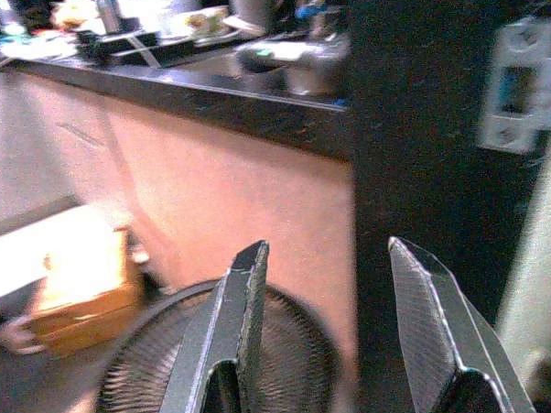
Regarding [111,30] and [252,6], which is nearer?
[252,6]

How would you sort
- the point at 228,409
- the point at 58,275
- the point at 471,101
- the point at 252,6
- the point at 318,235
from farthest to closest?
the point at 58,275, the point at 252,6, the point at 318,235, the point at 471,101, the point at 228,409

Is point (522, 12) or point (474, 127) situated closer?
point (522, 12)

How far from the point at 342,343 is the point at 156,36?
0.818 m

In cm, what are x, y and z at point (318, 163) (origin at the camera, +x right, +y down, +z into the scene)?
(5.1, -5.1, 43.6)

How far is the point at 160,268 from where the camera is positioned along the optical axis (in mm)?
1047

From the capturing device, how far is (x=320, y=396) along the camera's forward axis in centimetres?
53.9

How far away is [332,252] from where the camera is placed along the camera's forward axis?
1.594 ft

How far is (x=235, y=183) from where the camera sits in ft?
1.952

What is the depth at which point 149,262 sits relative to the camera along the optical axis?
109.6 cm

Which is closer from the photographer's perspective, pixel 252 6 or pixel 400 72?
pixel 400 72

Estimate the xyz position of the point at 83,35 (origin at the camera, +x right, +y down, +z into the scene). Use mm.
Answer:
(-479, -429, 935)

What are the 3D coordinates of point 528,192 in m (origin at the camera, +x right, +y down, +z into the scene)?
(0.170, -0.009, 0.244)

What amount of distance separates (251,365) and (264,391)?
0.540 meters

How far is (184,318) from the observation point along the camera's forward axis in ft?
1.697

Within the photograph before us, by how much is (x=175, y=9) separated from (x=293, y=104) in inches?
35.11

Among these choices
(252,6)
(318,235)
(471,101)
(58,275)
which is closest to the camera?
(471,101)

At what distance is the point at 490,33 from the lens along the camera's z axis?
0.712 feet

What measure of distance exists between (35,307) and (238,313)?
44.04 inches

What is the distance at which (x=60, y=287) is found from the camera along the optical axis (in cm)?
102.7

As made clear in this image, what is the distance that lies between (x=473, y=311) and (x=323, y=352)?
51.3 cm

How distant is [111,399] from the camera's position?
0.481 m

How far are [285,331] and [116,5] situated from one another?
3.969 feet
